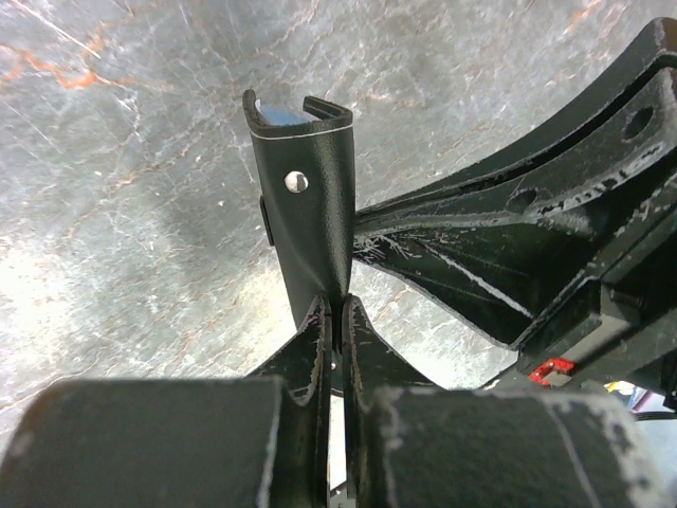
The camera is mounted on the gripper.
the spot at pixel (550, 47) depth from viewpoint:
14 in
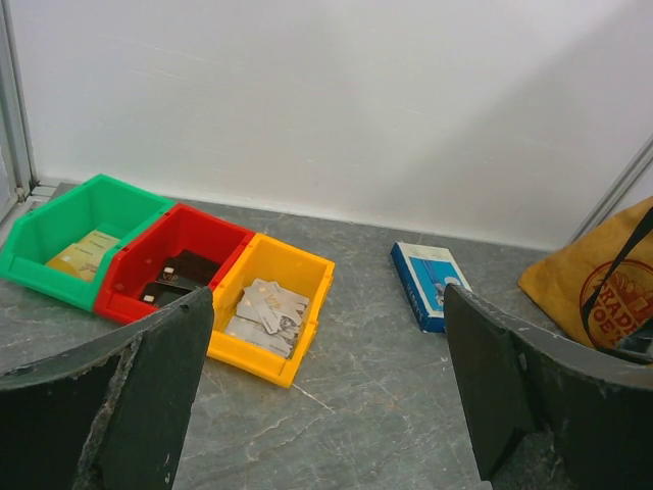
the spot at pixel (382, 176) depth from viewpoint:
32 in
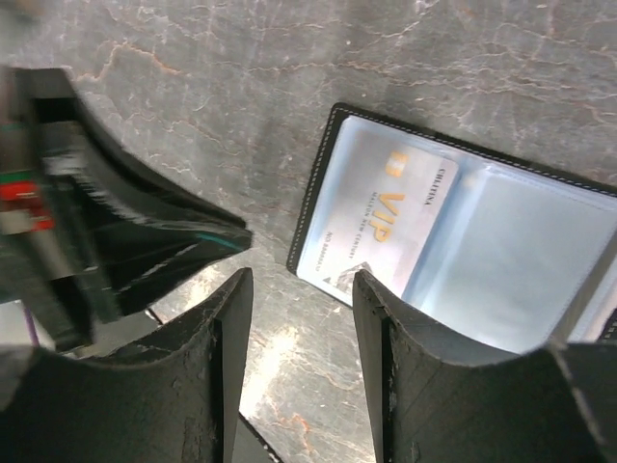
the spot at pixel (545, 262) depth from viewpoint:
6 in
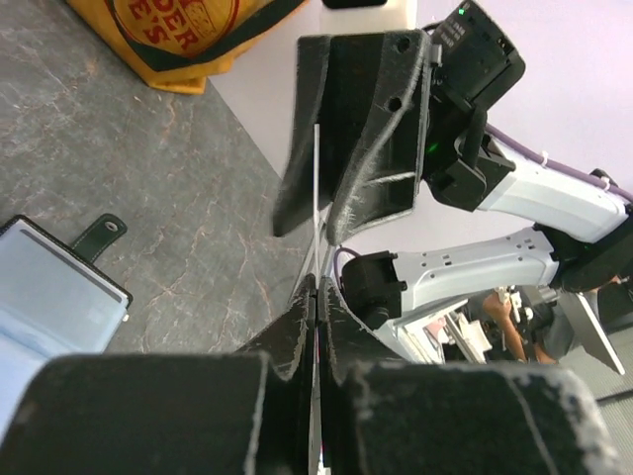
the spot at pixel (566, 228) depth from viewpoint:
17 in
